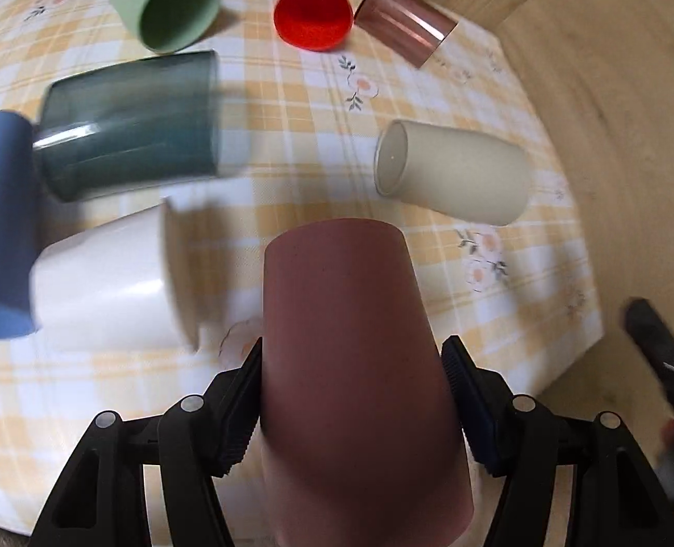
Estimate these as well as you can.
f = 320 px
What's the depth of point <100, 258> in this frame? [inches]
Answer:
3.5 inches
How much deeper does the point at <308, 121> sit in the image than point <407, 511>? [inches]
Answer:
5.9 inches
Can you tell how far the brown cup at <354, 380> is from the camera? [inches]
Answer:
3.2 inches
Of point <205, 164> and point <257, 271>, which one is farther from the camera?
Answer:
point <257, 271>
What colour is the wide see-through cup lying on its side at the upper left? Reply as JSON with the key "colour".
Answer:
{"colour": "dark teal"}
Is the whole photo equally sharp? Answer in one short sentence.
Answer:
No, the dark object at the right edge looks blurry.
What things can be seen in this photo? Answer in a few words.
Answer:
Several cups, a checked floral tablecloth, black gripper fingers, wooden floor
